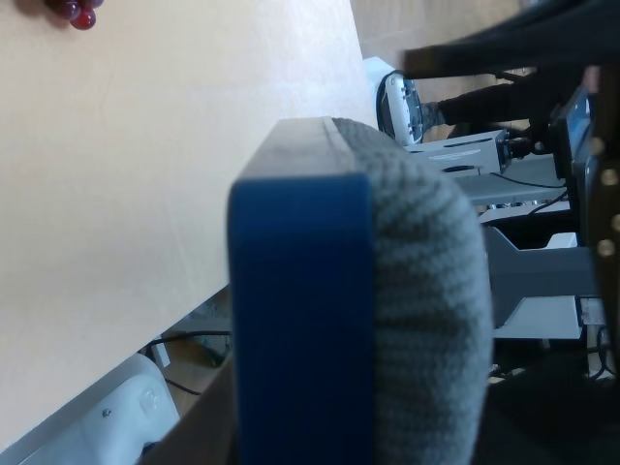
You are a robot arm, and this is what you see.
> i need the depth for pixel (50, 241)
15.8 in
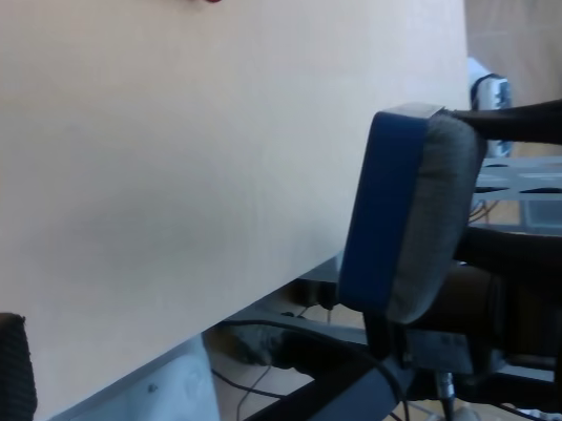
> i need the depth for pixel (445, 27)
30.7 in
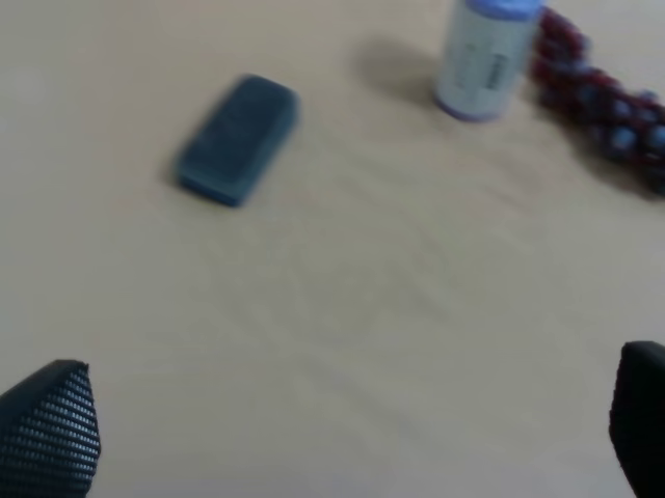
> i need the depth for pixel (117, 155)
18.8 in
